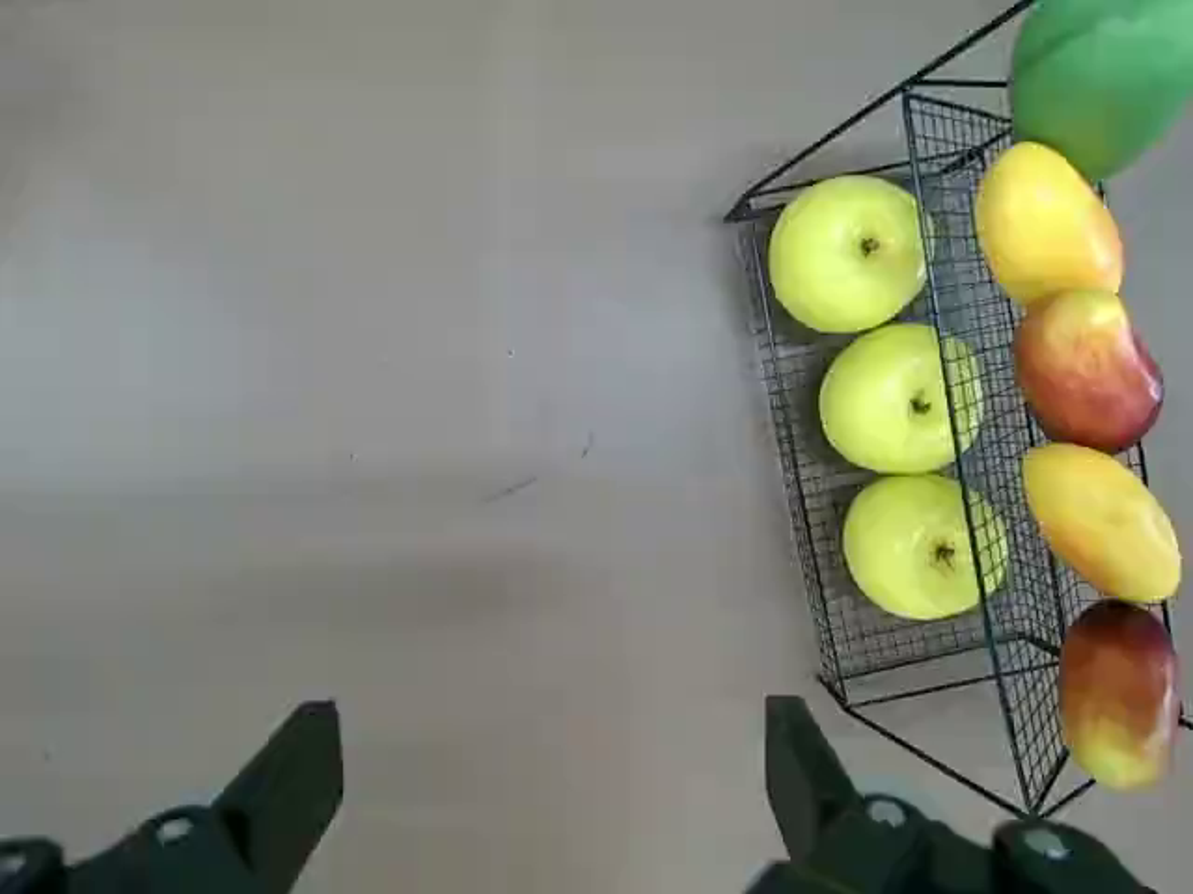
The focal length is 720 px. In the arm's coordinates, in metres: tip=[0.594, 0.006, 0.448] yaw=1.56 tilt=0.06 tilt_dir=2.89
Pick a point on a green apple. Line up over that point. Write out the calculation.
Green apple: at (908, 554)
Where the gripper would land: (582, 487)
Offset right in the picture: about 0.229 m
Offset up in the picture: about -0.040 m
Picture right, in the arm's axes = (cos(yaw), sin(yaw)) = (cos(1.56), sin(1.56)) = (0.011, 1.000)
Picture up, in the arm's axes = (-sin(yaw), cos(yaw)) = (-1.000, 0.011)
Move = offset right * picture right + offset up * picture up = 0.229 * (0.011, 1.000) + (-0.040) * (-1.000, 0.011) = (0.043, 0.229) m
Target = tip + move = (0.594, 0.006) + (0.043, 0.229) = (0.637, 0.235) m
Distance to move = sqrt(0.043^2 + 0.229^2) = 0.233 m
Lined up before moving (within 0.02 m)? 0.233 >= 0.02, so no
